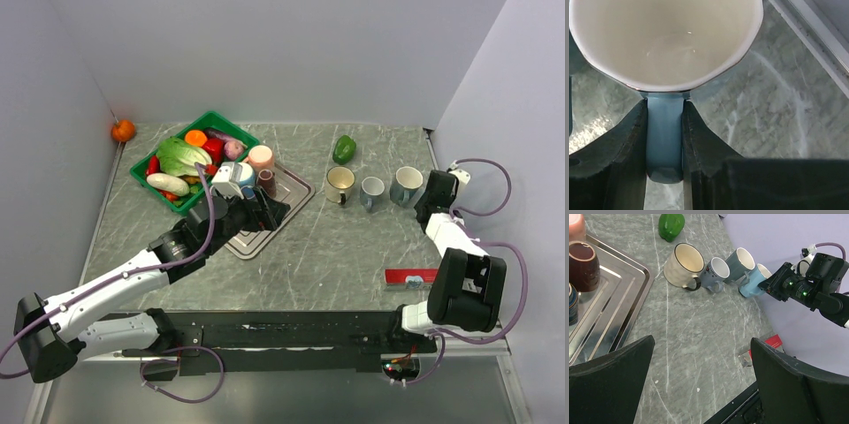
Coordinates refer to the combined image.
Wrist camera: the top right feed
**How far do the arm's fingertips sit from the light blue mug at [665, 3]? Give it in millimetres. Answer in a sentence.**
The gap from the gripper tips to the light blue mug at [665, 3] is around 52 millimetres.

